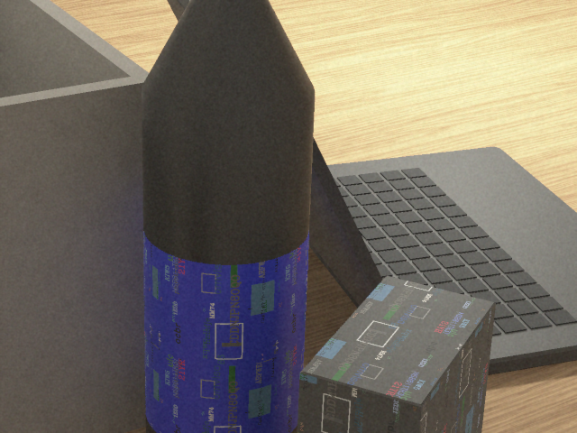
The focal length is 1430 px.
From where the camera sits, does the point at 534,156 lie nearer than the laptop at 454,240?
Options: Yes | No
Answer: No
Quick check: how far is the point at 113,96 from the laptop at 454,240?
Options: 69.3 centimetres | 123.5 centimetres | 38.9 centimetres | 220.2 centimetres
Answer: 38.9 centimetres
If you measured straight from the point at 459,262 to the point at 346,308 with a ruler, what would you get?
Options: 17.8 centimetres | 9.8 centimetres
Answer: 9.8 centimetres
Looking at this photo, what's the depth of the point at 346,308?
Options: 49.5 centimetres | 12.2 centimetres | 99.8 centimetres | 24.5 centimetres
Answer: 99.8 centimetres
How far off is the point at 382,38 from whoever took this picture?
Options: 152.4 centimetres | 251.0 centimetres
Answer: 152.4 centimetres
